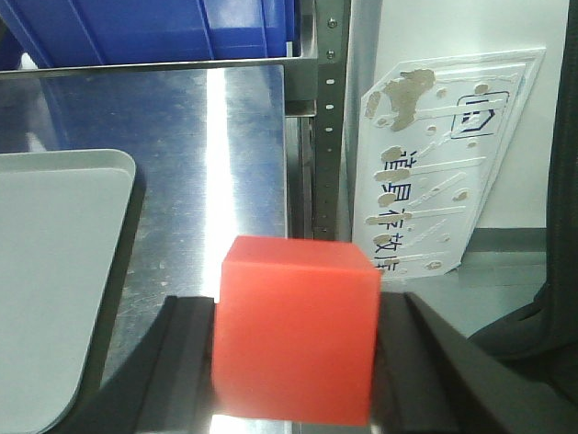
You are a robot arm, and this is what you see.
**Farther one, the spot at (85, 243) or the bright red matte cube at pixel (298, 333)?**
The spot at (85, 243).

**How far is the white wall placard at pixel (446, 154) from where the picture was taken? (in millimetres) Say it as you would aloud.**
Eight hundred ninety-nine millimetres.

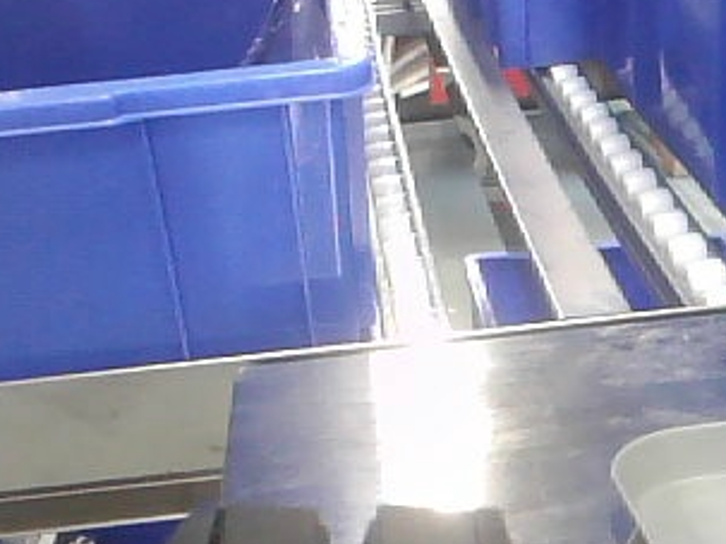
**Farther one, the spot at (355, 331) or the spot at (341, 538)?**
The spot at (355, 331).

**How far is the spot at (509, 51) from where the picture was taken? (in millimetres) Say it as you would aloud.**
One thousand twenty-one millimetres.

